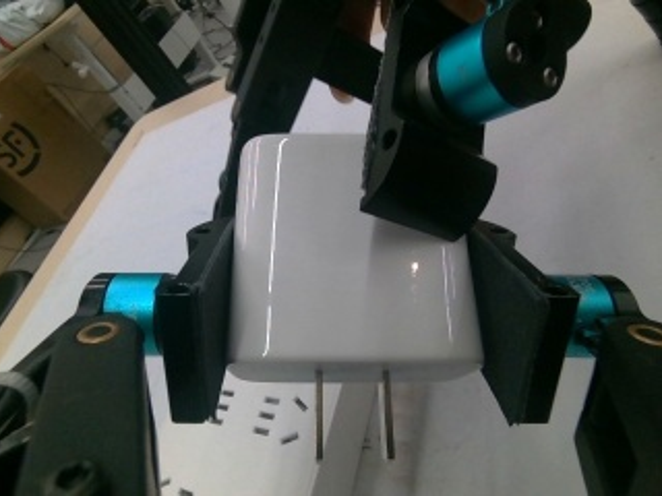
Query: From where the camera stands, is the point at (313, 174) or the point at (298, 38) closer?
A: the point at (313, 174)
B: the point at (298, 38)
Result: A
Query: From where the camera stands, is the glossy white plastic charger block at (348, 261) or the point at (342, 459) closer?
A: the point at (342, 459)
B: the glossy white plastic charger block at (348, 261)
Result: B
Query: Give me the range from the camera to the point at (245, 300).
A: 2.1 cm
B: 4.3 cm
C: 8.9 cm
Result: C
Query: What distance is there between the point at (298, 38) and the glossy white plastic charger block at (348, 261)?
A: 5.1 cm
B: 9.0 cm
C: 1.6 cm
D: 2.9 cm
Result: B
